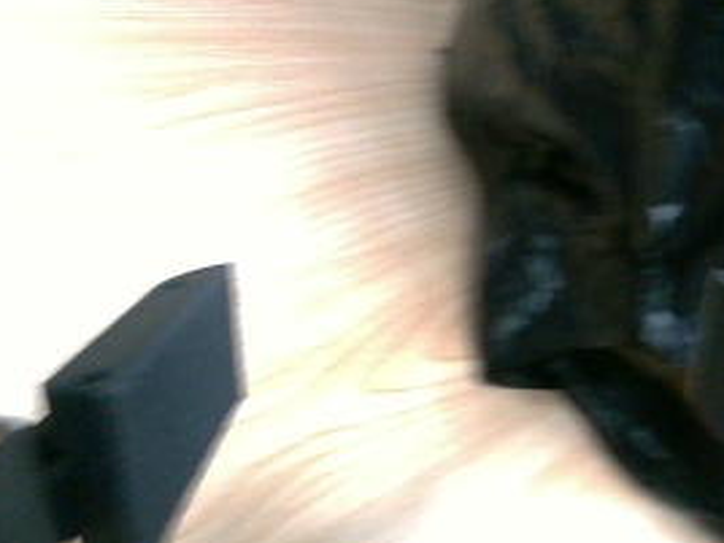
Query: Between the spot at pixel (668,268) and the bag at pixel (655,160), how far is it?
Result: 3.0 cm
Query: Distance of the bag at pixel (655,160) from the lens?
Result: 14.3 cm
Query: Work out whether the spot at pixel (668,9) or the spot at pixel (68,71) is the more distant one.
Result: the spot at pixel (68,71)
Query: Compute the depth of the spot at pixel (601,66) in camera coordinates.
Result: 15.6 cm
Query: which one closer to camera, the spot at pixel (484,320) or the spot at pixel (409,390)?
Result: the spot at pixel (409,390)
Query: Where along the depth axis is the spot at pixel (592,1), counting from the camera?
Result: 15.6 cm
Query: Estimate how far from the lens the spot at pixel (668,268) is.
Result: 15.1 cm
